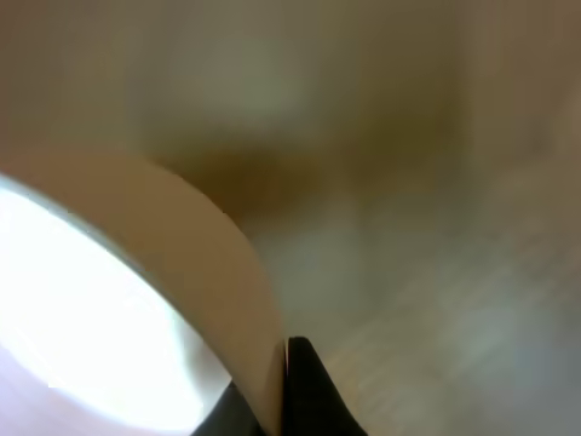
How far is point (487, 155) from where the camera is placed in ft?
0.667

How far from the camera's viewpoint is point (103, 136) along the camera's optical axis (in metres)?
0.214

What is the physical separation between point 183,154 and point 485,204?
0.539ft

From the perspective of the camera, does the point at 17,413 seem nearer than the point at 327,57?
Yes

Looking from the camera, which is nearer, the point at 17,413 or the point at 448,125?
the point at 17,413

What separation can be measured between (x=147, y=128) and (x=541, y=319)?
0.804 feet

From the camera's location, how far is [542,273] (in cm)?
21.9

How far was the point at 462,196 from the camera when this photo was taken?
0.689 ft

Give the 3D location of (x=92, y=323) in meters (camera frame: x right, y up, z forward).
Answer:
(-0.072, -0.039, 0.140)

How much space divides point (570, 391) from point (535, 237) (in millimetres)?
102

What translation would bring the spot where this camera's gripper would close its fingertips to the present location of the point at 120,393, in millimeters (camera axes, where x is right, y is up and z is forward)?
(-63, -34, 55)

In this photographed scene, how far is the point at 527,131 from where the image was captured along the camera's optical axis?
19.9cm

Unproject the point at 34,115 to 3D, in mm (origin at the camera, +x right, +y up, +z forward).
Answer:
(-143, 57, 213)

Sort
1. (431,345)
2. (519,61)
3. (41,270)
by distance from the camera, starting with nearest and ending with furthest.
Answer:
(41,270), (519,61), (431,345)

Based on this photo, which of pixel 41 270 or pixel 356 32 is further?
pixel 356 32

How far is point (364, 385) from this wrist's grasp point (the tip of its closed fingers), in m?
0.173

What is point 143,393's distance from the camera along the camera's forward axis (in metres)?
0.148

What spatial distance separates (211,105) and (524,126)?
159mm

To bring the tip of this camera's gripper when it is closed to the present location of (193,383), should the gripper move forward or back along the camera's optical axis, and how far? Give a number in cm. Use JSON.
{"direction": "forward", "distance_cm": 4.8}

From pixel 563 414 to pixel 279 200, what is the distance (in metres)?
0.217

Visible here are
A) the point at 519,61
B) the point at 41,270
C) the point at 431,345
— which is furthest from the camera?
the point at 431,345

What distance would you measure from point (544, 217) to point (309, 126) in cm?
13.3

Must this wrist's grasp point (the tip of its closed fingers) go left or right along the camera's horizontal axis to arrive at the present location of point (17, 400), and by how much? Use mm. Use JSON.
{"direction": "left", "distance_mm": 104}

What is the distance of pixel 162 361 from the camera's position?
0.467 feet

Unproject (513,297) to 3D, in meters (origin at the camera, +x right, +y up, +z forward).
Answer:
(0.125, -0.044, 0.223)

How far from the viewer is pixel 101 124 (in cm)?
21.2

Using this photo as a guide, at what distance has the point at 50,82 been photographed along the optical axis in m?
0.208
